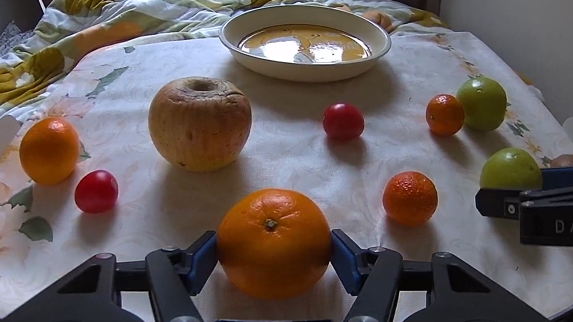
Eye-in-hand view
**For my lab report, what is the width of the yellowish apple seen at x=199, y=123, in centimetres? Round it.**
Approximately 7 cm.

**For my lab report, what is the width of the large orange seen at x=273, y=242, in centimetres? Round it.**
Approximately 5 cm.

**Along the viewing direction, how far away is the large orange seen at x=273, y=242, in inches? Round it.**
Around 5 in.

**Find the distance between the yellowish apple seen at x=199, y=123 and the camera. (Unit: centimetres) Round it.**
Maybe 17 cm.

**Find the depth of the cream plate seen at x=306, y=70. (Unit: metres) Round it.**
Depth: 0.26 m.

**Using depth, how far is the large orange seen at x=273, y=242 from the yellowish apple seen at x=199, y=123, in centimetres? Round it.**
Straight line: 9 cm.

